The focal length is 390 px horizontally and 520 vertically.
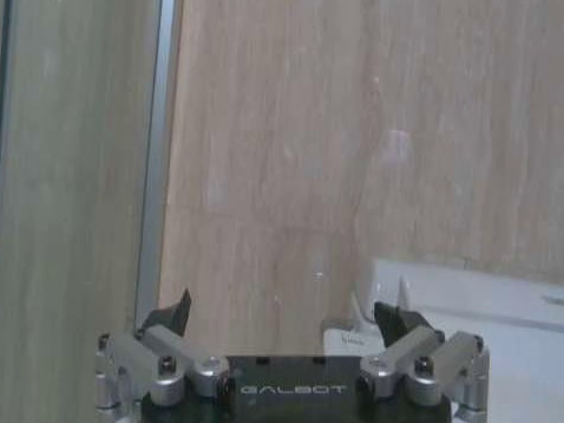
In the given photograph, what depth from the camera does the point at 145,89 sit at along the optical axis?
0.70m

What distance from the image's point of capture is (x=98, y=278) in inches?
26.42

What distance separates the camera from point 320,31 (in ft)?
2.41

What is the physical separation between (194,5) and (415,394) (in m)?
0.75

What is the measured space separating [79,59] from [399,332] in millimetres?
517

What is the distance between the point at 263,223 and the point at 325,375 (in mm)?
594

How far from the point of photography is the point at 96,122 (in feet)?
1.88

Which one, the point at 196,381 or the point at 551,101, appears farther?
the point at 551,101

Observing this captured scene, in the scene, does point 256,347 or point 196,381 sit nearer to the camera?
point 196,381

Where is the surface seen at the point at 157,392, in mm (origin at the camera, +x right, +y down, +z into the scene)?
(-39, 42, 119)

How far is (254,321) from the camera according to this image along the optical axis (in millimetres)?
721

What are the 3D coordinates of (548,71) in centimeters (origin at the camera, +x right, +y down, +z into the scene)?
(49.4, -19.5, 72.4)

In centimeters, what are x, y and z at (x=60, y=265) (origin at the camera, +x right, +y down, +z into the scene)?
(-32.0, 5.8, 54.8)

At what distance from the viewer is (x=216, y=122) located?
2.424 ft

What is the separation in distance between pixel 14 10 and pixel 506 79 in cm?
77.2

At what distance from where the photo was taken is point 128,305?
0.72 m

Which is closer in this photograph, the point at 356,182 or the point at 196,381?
the point at 196,381

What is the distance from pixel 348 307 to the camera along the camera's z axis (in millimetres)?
727

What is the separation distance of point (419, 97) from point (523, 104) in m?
0.19

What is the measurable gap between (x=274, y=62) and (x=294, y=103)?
7.3 cm

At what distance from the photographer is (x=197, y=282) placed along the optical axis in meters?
0.73
